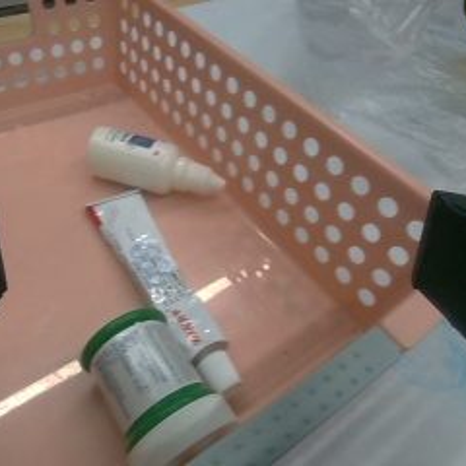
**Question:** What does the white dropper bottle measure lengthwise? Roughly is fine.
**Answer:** Estimated 81 millimeters.

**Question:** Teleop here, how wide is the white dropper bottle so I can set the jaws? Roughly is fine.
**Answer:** Approximately 28 millimeters.

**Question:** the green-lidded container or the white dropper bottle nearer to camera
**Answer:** The green-lidded container is the nearer one.

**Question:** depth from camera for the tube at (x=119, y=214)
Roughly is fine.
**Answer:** Looks like 239 millimeters.

